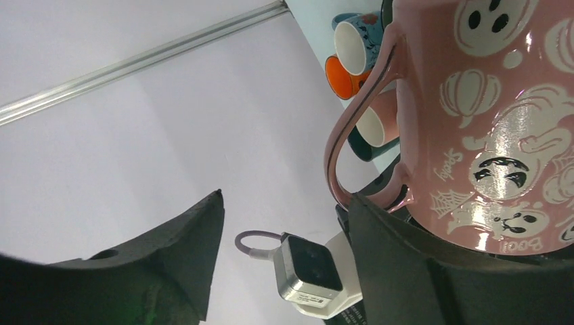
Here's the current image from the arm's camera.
Operator: So how far away from us is the pink patterned mug in this picture?
Robot: 0.097 m
Operator: need to line the fingers up with the pink patterned mug, which way, left or right?
Robot: right
